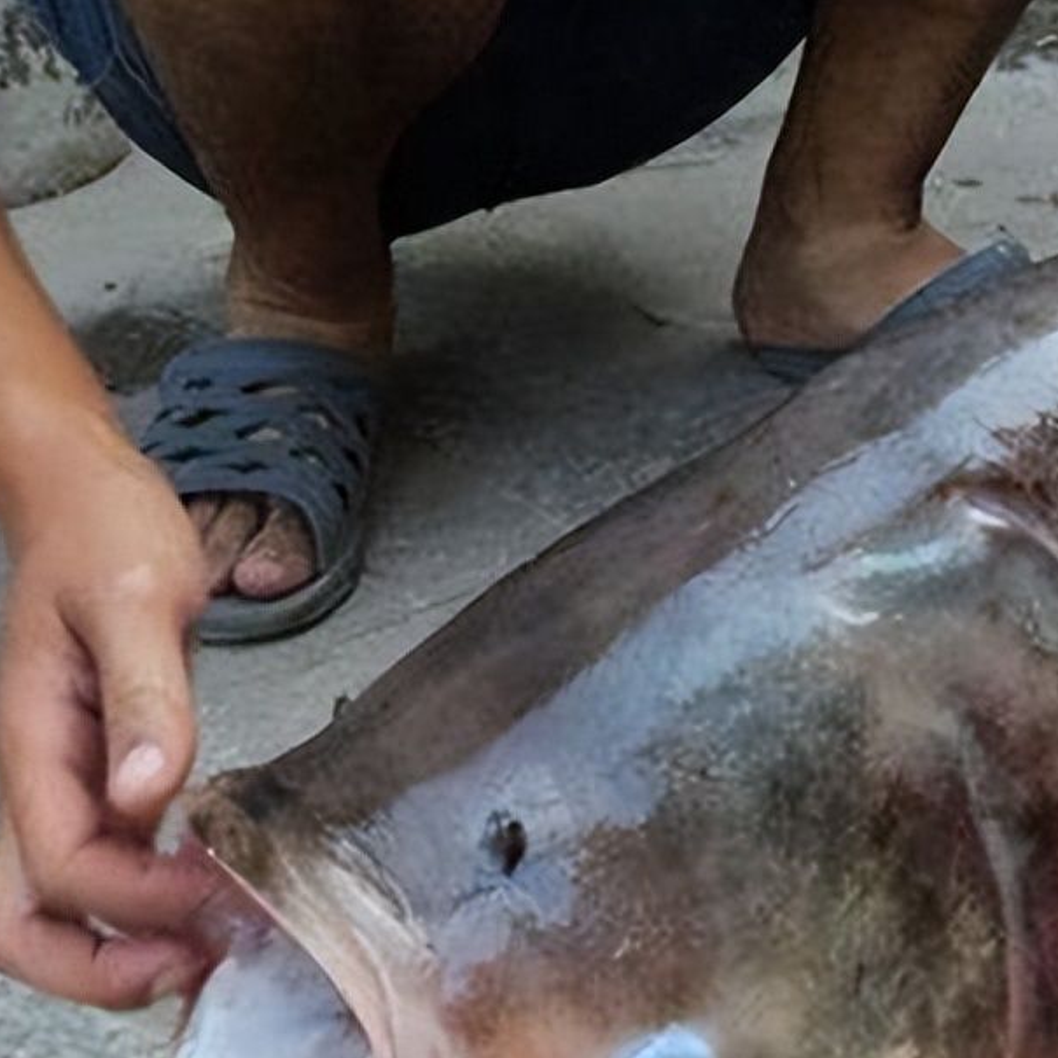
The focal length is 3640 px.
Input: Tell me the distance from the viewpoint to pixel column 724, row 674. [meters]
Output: 1.208 meters
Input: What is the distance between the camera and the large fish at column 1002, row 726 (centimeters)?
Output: 123.3 centimeters
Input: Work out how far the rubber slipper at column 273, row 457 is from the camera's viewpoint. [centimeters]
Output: 180.3 centimeters
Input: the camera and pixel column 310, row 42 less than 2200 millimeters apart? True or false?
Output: true
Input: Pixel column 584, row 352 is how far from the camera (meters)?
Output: 2.092 meters
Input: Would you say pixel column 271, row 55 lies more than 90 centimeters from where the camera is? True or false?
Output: true
